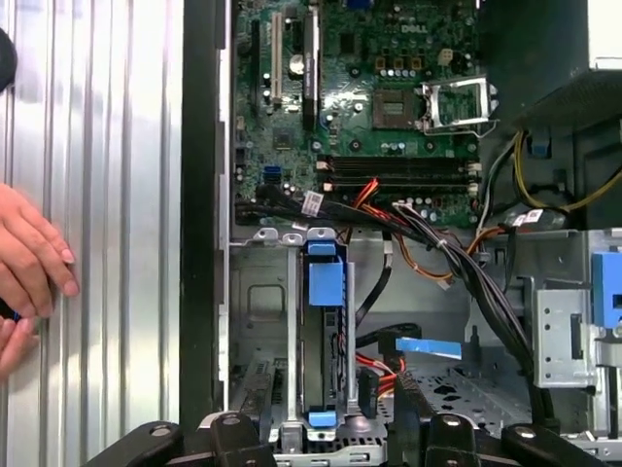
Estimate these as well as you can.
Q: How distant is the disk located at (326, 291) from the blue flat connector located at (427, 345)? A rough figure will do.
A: 7 cm
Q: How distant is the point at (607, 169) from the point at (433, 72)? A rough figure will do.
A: 19 cm
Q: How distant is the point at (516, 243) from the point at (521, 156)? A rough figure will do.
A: 13 cm
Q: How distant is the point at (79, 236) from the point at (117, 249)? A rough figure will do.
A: 4 cm
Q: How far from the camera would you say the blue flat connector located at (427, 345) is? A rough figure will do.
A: 20 cm
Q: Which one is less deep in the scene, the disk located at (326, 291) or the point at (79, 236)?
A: the disk located at (326, 291)
